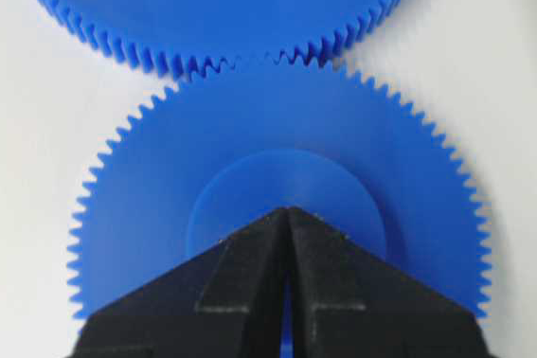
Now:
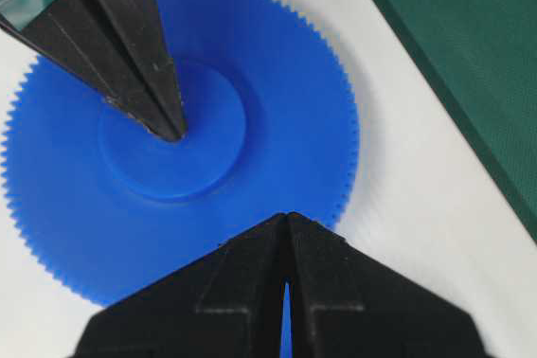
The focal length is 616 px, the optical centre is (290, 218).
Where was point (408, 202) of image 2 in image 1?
out of view
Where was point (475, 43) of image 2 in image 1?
out of view
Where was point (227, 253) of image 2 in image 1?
on the gripper
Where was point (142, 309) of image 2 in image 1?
on the gripper
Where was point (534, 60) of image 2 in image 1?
out of view
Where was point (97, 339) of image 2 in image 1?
on the gripper
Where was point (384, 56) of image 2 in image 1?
out of view
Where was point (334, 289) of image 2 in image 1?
on the gripper
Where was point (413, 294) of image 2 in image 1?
on the gripper
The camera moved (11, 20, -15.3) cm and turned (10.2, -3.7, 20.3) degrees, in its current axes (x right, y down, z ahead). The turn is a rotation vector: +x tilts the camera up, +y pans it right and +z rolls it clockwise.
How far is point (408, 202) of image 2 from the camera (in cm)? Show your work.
In image 1: out of view, so can't triangulate
Estimated depth ≈ 26.0 cm
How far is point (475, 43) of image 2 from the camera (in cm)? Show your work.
In image 1: out of view, so can't triangulate
Estimated depth ≈ 28.0 cm
